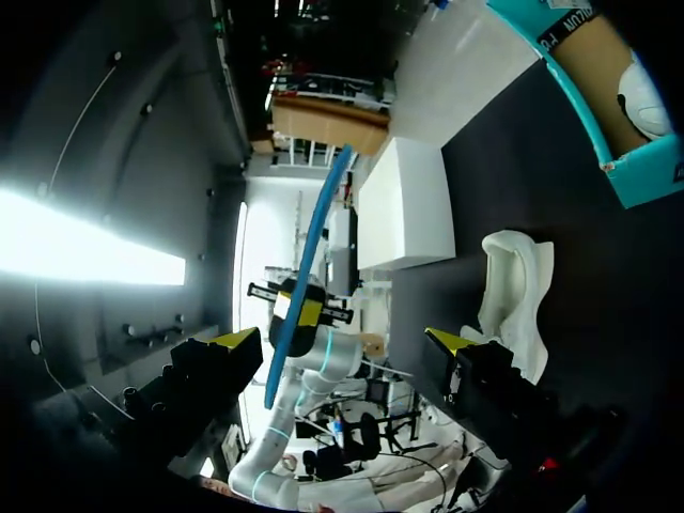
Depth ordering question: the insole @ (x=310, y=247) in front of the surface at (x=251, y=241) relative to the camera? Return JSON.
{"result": true}
